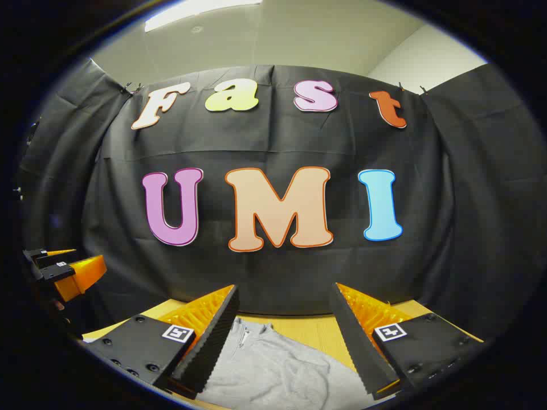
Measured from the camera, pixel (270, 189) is 62.5 centimeters away.
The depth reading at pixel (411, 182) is 63.2 centimeters.
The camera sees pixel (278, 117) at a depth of 70.2 centimeters.
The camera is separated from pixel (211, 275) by 61.5 centimeters.
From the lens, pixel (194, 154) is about 63.3 centimeters away.
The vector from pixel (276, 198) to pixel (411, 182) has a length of 60.0 centimeters.
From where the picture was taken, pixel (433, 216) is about 57.8 centimeters away.
